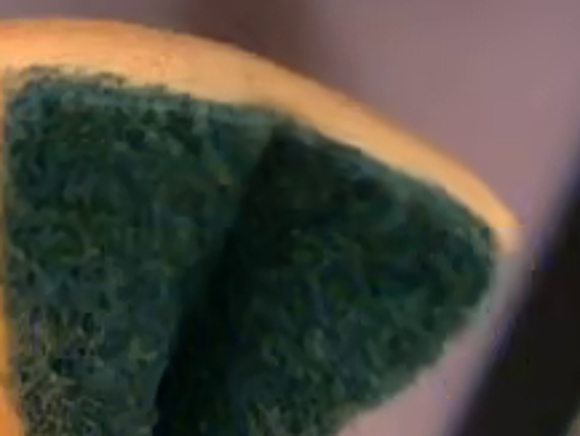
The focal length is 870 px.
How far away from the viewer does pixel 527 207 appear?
0.21 meters

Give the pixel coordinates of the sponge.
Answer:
(145, 335)

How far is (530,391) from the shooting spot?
212 mm

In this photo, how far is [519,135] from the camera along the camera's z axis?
205 mm

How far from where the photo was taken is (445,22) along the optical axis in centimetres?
19.7

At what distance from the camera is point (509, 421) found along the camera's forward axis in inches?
8.33
